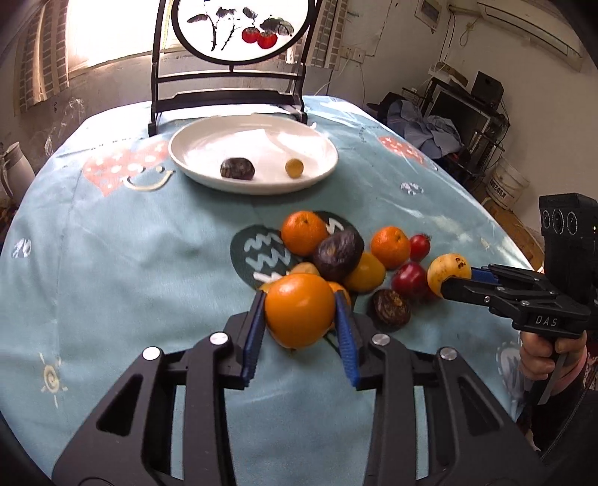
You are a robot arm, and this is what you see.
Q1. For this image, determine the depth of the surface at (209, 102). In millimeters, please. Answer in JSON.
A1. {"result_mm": 420}

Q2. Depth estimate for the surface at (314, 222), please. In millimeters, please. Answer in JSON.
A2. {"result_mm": 220}

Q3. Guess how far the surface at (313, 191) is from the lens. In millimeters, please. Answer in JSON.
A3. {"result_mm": 306}

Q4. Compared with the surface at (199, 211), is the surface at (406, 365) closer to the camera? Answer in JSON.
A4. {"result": true}

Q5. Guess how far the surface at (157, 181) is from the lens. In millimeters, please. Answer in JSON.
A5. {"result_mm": 255}

